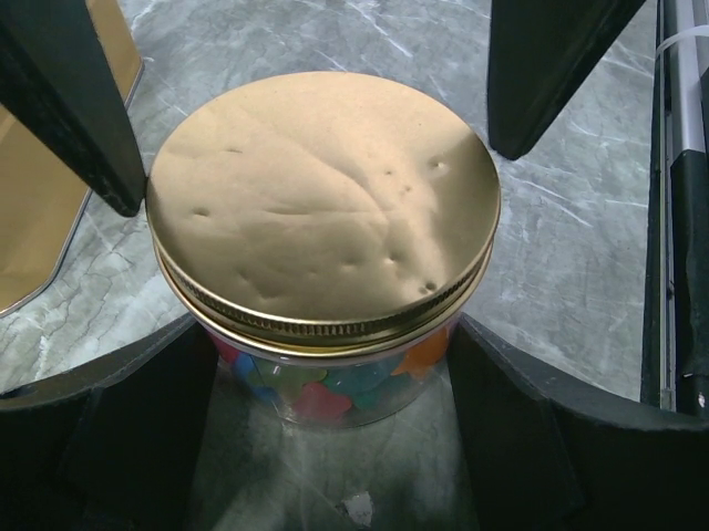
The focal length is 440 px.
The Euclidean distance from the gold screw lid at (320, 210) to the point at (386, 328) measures 1.1 inches.
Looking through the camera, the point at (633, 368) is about 5.8 inches away.
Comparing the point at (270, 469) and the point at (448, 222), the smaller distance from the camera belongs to the point at (448, 222).
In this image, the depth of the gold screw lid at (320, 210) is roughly 3.7 inches.
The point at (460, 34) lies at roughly 11.0 inches from the camera.
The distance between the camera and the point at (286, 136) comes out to 4.2 inches.
